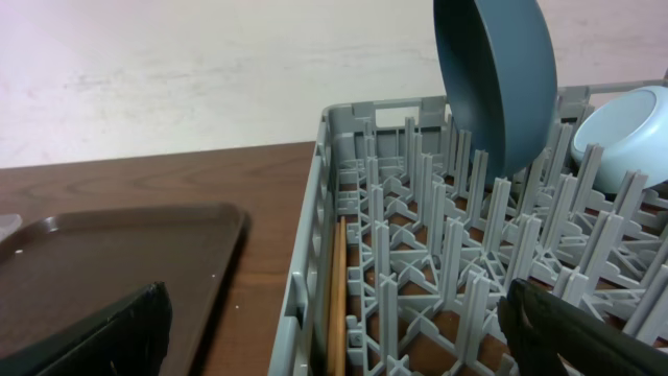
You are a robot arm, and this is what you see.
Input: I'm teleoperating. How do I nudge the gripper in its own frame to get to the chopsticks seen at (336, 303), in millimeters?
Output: right by 4, down by 127 and forward by 137
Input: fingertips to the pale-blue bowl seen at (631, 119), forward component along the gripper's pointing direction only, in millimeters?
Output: 260
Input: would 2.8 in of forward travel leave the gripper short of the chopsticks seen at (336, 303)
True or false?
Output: True.
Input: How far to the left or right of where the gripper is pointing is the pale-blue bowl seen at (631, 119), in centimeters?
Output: right by 29.6
